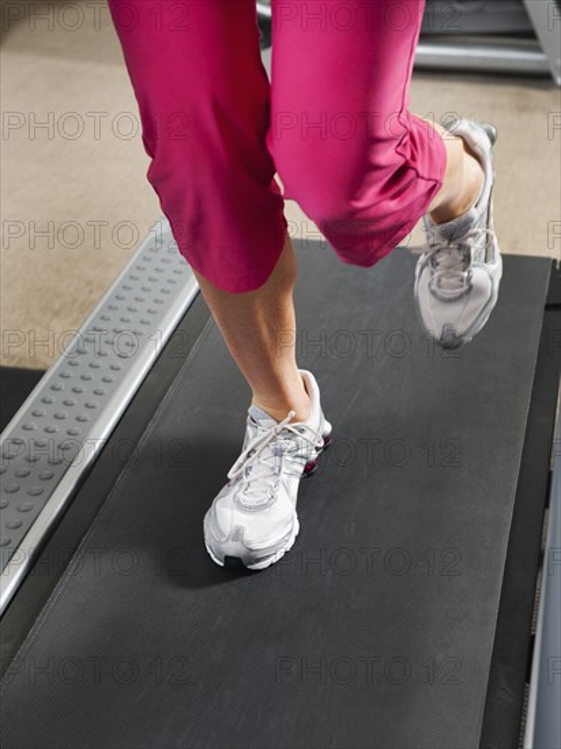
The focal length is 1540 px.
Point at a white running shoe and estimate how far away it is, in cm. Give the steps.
Position in the image: (460, 258)
Opposite edges: (447, 347), (482, 124)
Apparent span = √((482 − 447)² + (347 − 124)²) = 226 px
Real span ≈ 25.3 cm
Depth = focal length × real span ÷ apparent span = 1540 × 25.3 ÷ 226 = 172.4 cm
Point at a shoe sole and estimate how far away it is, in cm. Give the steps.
Position in the image: (279, 545)
Opposite edges: (237, 568), (331, 432)
Apparent span = √((331 − 237)² + (568 − 432)²) = 165 px
Real span ≈ 17.8 cm
Depth = focal length × real span ÷ apparent span = 1540 × 17.8 ÷ 165 = 166.1 cm
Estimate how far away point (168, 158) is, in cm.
146.2
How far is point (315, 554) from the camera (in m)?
1.671
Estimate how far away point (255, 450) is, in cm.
170.9
